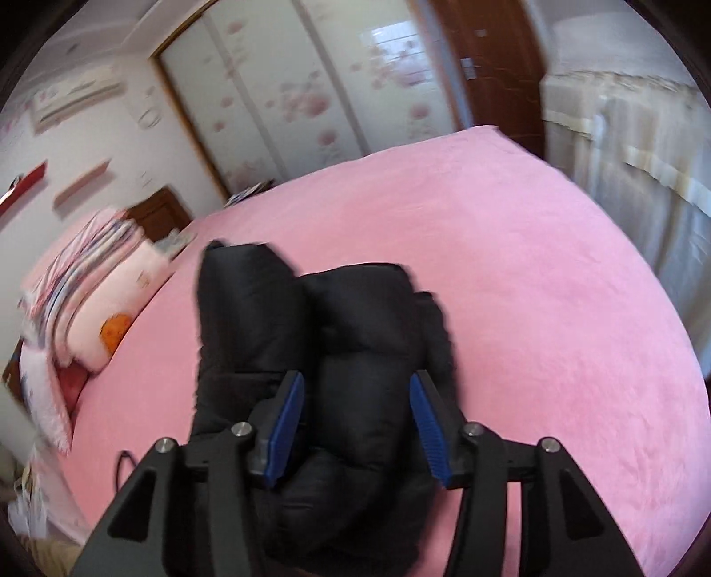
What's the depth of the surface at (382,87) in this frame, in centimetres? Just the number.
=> 141.0
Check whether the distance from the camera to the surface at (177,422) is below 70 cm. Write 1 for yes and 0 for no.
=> 1
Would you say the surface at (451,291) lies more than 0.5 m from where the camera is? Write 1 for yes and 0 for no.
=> 0
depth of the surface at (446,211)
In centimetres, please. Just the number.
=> 52.6
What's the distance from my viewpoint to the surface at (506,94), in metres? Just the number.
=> 1.597
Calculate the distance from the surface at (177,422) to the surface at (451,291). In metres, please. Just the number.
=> 0.505
